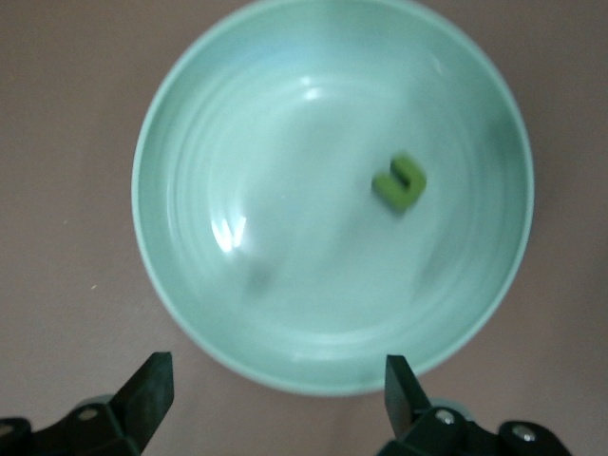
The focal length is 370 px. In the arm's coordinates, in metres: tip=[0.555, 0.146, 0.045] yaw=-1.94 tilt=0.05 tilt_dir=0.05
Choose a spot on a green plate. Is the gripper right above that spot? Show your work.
Green plate: at (238, 142)
Where the gripper would land: (287, 333)
Error right in the image ~ -0.024 m
Error up in the image ~ 0.103 m
Image right, in the arm's axes = (cos(yaw), sin(yaw)) = (cos(-1.94), sin(-1.94)) = (-0.361, -0.933)
Image up, in the arm's axes = (-sin(yaw), cos(yaw)) = (0.933, -0.361)
Move = error right * image right + error up * image up = -0.024 * (-0.361, -0.933) + 0.103 * (0.933, -0.361) = (0.105, -0.015) m
Goal = tip + move = (0.555, 0.146) + (0.105, -0.015) = (0.660, 0.131) m
Length of the move = sqrt(0.105**2 + (-0.015)**2) = 0.106 m
Lined up (within 0.02 m)? 0.106 >= 0.02, so no
